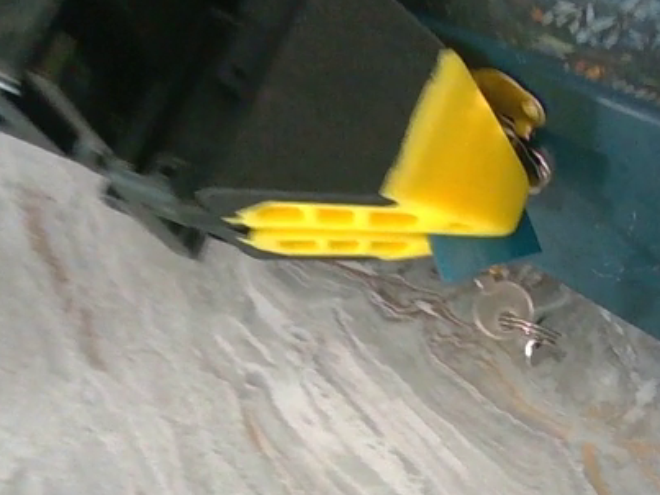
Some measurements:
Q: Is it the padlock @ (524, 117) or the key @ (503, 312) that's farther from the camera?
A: key
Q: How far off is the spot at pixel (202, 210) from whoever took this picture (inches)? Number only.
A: 5.4
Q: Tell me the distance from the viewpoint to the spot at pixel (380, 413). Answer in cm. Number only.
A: 24.1
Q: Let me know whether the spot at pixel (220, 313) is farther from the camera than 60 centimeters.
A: No.
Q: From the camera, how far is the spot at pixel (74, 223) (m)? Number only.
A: 0.337
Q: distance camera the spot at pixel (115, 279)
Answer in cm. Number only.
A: 31.4
